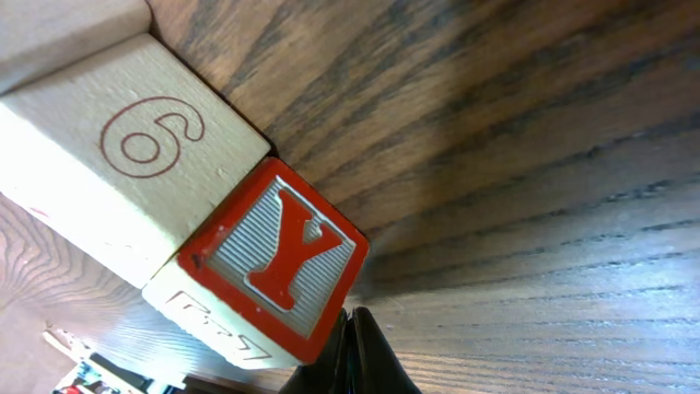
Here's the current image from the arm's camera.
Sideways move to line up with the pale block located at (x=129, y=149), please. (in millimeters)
left: 33
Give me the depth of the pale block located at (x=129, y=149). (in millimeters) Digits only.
55
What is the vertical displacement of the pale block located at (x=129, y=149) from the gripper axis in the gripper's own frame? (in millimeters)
up: 55
